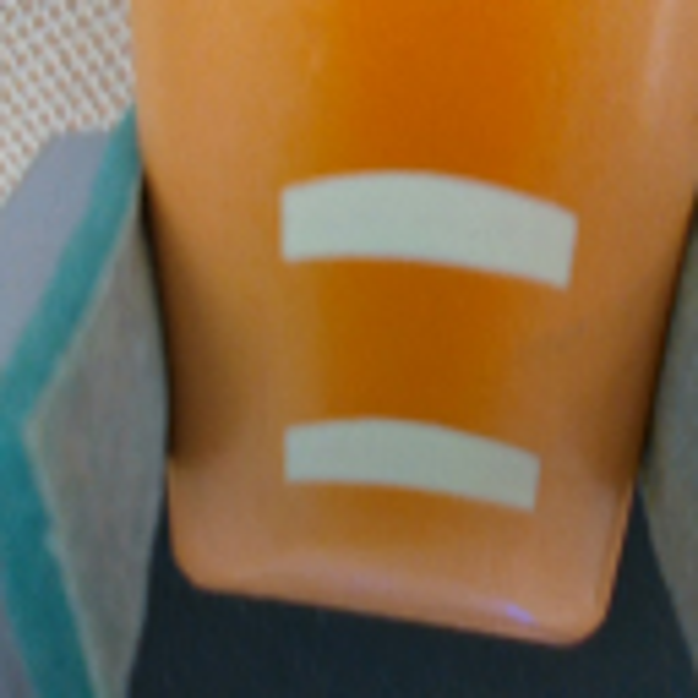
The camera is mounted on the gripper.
How far are the orange block near (395, 302) and the point at (406, 668) from each other?
=> 11.8cm
Please tell me the depth of the orange block near (395, 302) as seen from the camera.
=> 7.6cm
Camera-to-point at (438, 215) range?
=> 7.2cm
